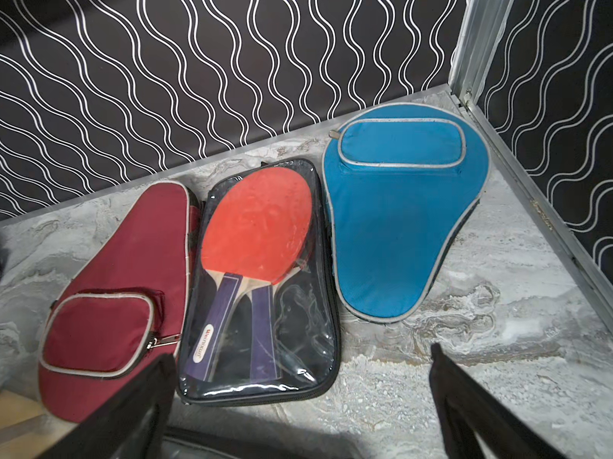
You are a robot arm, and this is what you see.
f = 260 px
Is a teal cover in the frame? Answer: yes
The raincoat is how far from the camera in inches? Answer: can't see any raincoat
